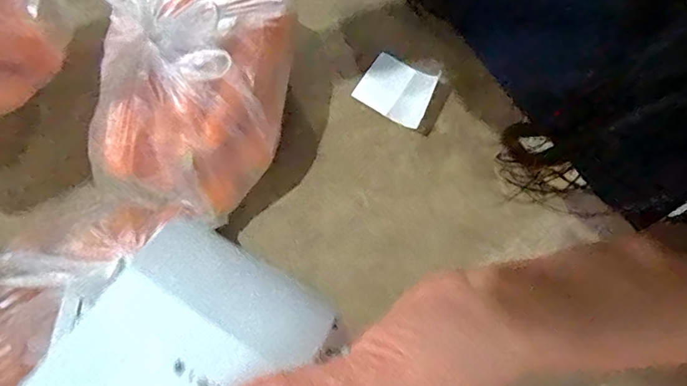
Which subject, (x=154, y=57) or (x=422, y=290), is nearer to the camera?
(x=422, y=290)

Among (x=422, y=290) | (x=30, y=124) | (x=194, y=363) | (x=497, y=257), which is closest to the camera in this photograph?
(x=194, y=363)

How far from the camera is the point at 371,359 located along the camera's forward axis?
0.500ft

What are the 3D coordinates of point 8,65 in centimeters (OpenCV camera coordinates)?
(-30.9, -11.8, 43.5)

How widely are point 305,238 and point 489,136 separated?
23.9 centimetres

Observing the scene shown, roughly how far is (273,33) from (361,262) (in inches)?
10.20

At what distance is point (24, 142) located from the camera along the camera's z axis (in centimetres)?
57.6

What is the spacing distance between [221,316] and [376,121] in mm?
423

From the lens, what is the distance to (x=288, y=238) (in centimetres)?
52.8

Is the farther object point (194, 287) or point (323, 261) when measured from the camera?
point (323, 261)

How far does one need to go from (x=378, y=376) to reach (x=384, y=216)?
0.39 meters

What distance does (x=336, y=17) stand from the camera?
0.60m

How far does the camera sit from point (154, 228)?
479 mm

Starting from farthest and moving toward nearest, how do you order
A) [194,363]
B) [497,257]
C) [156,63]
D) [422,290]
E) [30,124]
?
1. [30,124]
2. [497,257]
3. [156,63]
4. [422,290]
5. [194,363]

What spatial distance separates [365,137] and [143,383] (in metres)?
0.43

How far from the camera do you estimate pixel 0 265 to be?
402mm

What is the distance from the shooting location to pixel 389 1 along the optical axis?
60.6 cm

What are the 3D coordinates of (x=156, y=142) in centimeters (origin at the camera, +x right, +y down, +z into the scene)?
(-18.3, -5.0, 46.3)

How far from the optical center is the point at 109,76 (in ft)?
1.56

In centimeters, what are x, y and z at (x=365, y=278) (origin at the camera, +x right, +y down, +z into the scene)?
(2.4, 9.2, 50.5)

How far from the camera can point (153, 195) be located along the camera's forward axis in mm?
486

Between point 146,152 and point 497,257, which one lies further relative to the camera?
point 497,257

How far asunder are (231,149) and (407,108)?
0.683 ft
